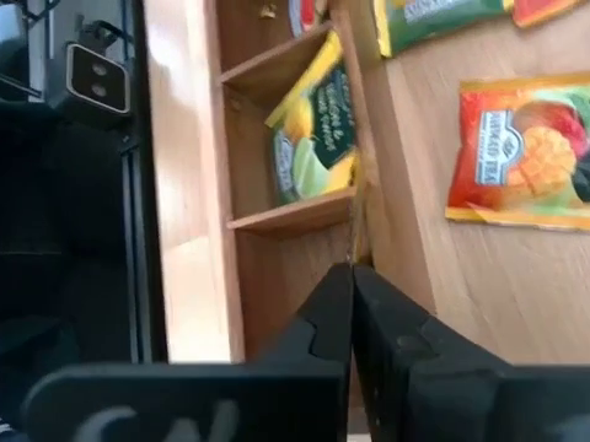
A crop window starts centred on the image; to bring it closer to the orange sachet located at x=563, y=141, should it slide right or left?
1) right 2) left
1)
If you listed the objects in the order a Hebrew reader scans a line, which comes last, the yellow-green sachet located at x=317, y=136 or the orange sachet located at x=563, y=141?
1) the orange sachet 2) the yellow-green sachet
2)
